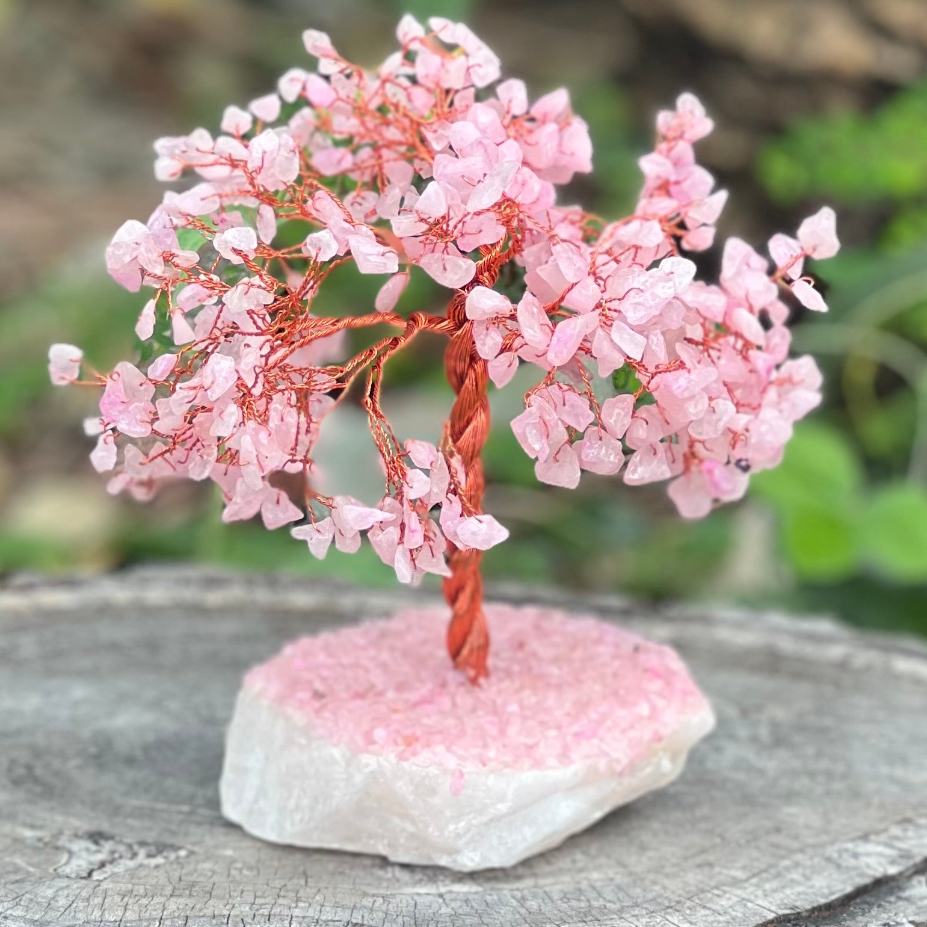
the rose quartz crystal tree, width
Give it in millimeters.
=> approx. 147 millimetres
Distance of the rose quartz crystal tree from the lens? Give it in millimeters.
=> approx. 337 millimetres
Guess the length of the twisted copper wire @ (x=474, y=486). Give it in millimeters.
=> approx. 89 millimetres
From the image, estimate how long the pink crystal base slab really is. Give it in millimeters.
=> approx. 102 millimetres
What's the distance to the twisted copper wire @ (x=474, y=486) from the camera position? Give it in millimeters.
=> approx. 378 millimetres
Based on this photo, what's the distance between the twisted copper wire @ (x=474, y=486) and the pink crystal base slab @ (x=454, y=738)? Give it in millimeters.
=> approx. 52 millimetres
